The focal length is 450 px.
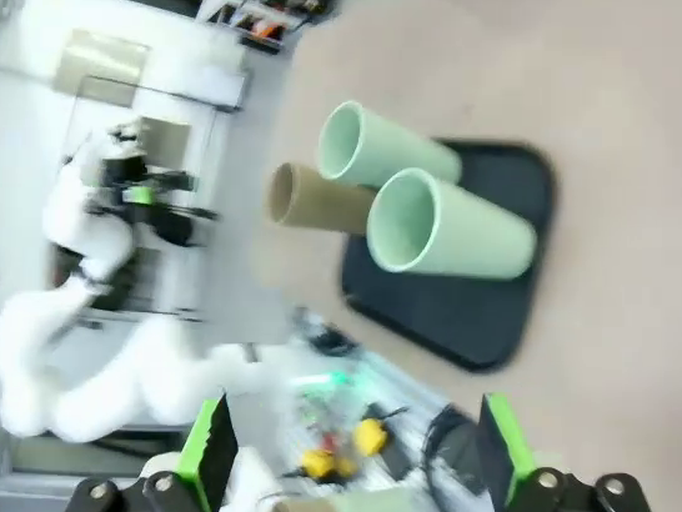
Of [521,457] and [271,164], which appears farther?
[271,164]

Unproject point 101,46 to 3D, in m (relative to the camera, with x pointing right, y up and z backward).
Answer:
(-2.013, 1.792, -3.166)

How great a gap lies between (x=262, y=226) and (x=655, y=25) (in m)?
0.862

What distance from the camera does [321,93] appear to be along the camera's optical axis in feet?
2.886

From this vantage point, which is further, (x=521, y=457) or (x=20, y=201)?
(x=20, y=201)

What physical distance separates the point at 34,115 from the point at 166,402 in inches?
138.26

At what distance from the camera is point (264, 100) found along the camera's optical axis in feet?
11.386

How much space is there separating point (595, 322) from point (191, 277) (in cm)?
404.9

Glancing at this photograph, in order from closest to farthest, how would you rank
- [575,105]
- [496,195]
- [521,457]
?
1. [521,457]
2. [575,105]
3. [496,195]

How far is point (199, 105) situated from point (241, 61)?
1.873 feet

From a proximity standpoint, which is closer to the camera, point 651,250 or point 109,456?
point 651,250

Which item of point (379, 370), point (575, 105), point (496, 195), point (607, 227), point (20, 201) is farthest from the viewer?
point (20, 201)

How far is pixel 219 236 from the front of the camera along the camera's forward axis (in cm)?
388.7

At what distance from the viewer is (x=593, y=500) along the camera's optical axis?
0.093 m

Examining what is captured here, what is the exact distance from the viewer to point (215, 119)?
13.009 feet

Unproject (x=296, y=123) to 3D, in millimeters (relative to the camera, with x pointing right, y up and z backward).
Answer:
(-96, 289, -949)

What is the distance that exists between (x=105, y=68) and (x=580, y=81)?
386.4 centimetres

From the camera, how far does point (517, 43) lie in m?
0.488

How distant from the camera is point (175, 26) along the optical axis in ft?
11.386

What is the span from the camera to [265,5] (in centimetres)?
258.3

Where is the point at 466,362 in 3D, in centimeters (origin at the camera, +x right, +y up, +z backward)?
(14.2, -12.0, -48.7)

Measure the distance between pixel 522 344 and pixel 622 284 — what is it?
12.6cm

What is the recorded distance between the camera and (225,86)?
3.846 m
